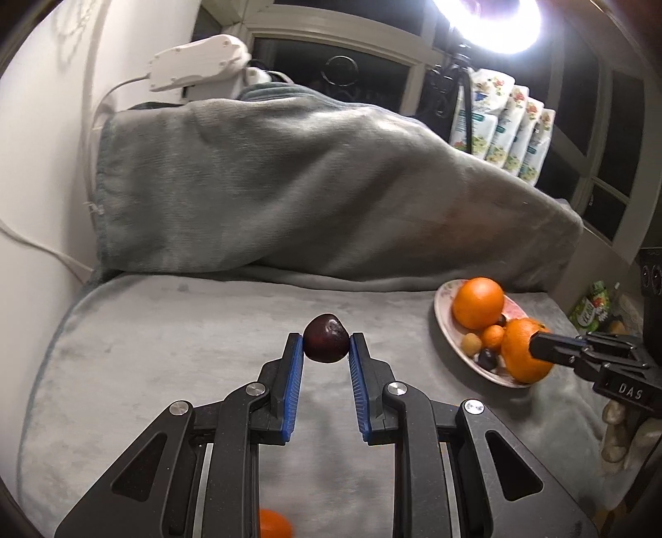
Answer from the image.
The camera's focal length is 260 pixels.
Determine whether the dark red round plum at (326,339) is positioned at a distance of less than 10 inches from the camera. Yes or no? Yes
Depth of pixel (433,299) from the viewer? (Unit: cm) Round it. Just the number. 32
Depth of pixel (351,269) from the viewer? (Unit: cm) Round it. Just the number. 32
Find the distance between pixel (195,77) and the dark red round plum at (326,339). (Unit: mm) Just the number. 273
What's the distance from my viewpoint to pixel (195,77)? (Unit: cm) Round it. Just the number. 17
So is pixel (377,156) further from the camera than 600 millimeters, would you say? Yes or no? No
